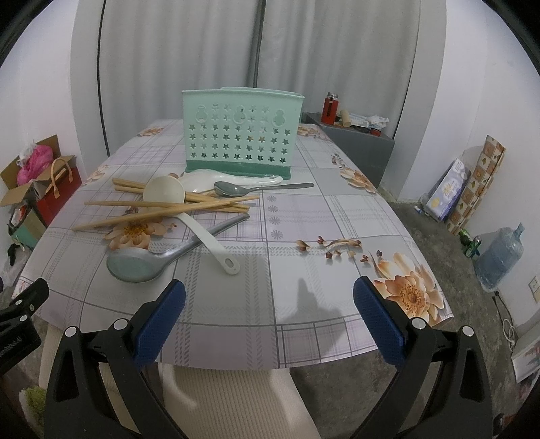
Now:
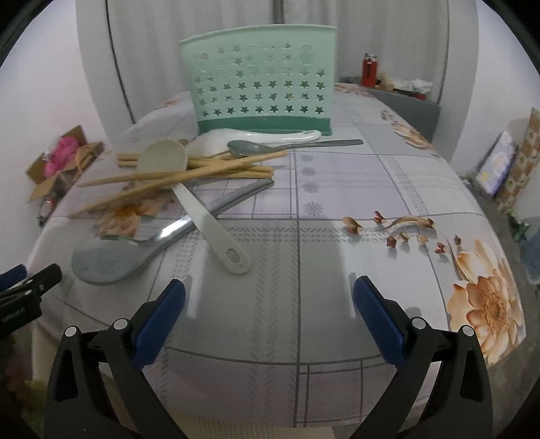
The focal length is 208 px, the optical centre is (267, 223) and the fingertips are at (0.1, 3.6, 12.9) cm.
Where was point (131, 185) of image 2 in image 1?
[133, 209]
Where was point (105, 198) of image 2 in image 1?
[112, 217]
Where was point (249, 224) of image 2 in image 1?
[235, 244]
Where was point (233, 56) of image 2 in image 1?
[223, 113]
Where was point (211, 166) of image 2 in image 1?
[206, 202]
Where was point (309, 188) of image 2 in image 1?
[274, 220]
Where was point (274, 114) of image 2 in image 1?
[248, 161]
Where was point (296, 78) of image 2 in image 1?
[268, 135]
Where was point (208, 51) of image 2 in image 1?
[205, 105]
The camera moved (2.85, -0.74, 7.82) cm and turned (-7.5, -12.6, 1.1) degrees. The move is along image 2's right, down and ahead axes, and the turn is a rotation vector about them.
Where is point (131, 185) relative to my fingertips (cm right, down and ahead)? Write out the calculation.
In image 1: (133, 209)
Lens distortion: large, but it mostly cancels out here
Without the rotation = (133, 209) rotated by (7.5, 12.6, -1.1) degrees = (189, 186)
Shift in x = 189 - 131 = 58 px
Pixels from centre = 189 - 267 = -78 px
Depth = (focal length * move right - pixels from centre * move ahead) / shift = (208 * 2.85 - (-78) * 7.82) / 58 = (592.8 - (-609.96)) / 58 = 1202.76 / 58 = 20.7 cm
Right of the camera ~ -16.3 cm
Down from the camera ~ -4.5 cm
Offset = (right, down, depth) - fingertips = (-16.3, -4.5, 20.7) - (0.1, 3.6, 12.9) = (-16.4, -8.1, 7.8) cm
Between the fingers? no
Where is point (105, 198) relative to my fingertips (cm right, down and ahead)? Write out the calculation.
In image 1: (112, 217)
Lens distortion: large, but it mostly cancels out here
Without the rotation = (112, 217) rotated by (7.5, 12.6, -1.1) degrees = (173, 194)
Shift in x = 173 - 105 = 68 px
Pixels from centre = 173 - 267 = -94 px
Depth = (focal length * move right - pixels from centre * move ahead) / shift = (208 * 2.85 - (-94) * 7.82) / 68 = (592.8 - (-735.08)) / 68 = 1327.88 / 68 = 19.5 cm
Right of the camera ~ -19.9 cm
Down from the camera ~ -3.1 cm
Offset = (right, down, depth) - fingertips = (-19.9, -3.1, 19.5) - (0.1, 3.6, 12.9) = (-20.0, -6.7, 6.6) cm
Between the fingers? no
